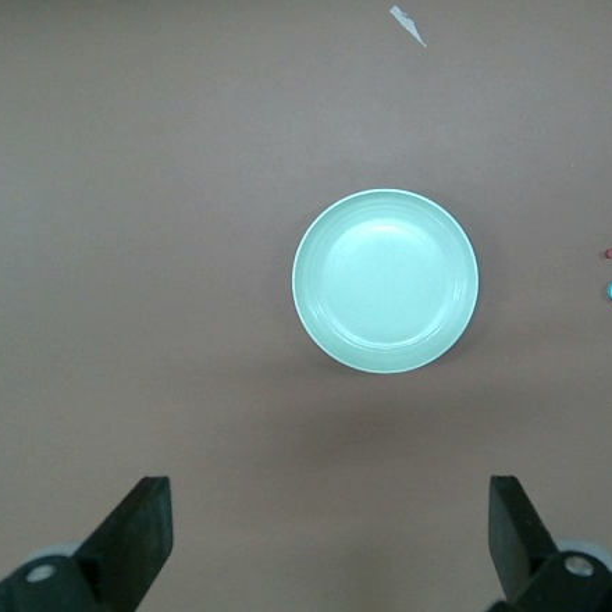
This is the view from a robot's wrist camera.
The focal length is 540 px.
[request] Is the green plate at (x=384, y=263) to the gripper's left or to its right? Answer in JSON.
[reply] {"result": "right"}
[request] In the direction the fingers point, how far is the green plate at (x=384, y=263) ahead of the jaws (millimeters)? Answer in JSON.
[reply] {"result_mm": 431}
